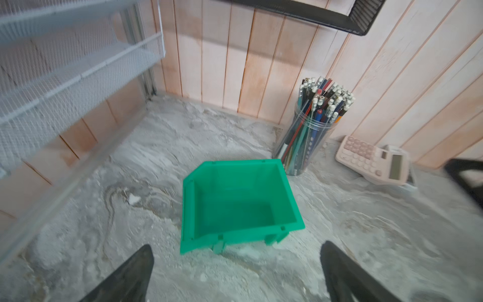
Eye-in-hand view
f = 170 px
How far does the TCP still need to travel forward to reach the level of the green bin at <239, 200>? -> 7.9in
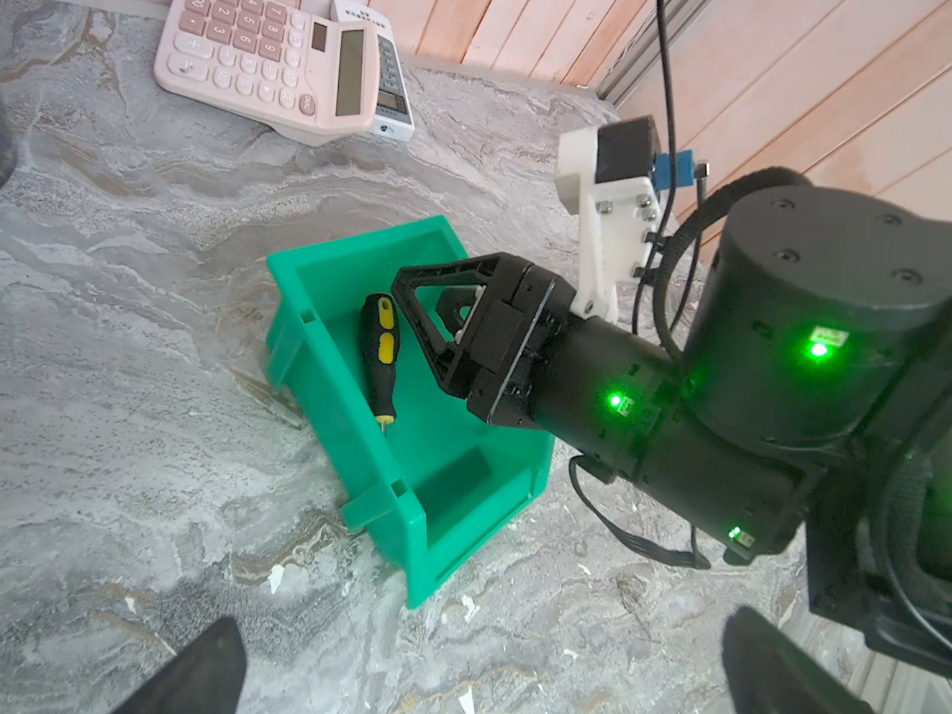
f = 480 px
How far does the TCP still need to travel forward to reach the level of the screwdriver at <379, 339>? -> 8.4in
